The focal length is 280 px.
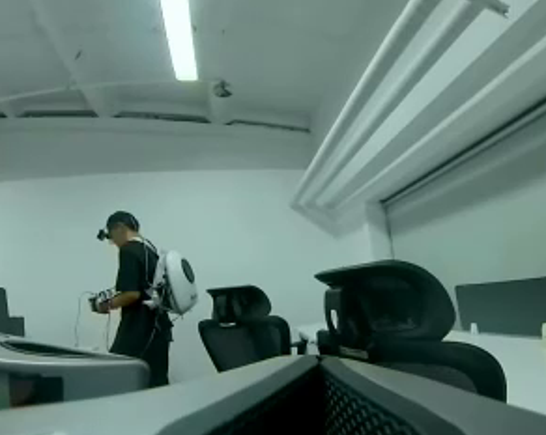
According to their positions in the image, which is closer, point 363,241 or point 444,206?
point 444,206

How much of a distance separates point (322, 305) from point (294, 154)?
1.758 meters

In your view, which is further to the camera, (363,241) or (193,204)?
(193,204)

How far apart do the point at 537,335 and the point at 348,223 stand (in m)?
1.988

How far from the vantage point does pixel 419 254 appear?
185.7 cm

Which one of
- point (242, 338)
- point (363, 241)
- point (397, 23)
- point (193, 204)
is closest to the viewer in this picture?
point (397, 23)

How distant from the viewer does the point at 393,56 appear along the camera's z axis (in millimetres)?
1015

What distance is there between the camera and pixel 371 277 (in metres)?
0.481

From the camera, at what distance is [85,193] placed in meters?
2.768

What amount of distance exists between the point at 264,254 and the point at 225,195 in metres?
0.752

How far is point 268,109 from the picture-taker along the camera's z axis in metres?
3.306

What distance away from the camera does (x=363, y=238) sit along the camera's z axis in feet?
7.717

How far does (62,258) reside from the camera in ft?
8.389

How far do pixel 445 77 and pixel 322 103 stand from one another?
2.045 m

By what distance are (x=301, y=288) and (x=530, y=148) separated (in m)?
2.308

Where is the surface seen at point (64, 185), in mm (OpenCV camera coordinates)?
(-2227, -339, 2754)

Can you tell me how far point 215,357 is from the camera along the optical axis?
1283 millimetres

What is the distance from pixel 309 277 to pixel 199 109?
231.3 centimetres

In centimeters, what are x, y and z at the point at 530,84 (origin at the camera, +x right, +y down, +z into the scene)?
(102.8, -56.8, 80.8)

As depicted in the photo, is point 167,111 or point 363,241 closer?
point 363,241

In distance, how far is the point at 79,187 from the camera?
2776 mm

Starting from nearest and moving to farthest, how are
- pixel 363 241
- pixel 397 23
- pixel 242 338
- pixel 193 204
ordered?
pixel 397 23
pixel 242 338
pixel 363 241
pixel 193 204

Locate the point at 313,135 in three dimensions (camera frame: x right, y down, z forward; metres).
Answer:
(0.478, -1.020, 3.391)
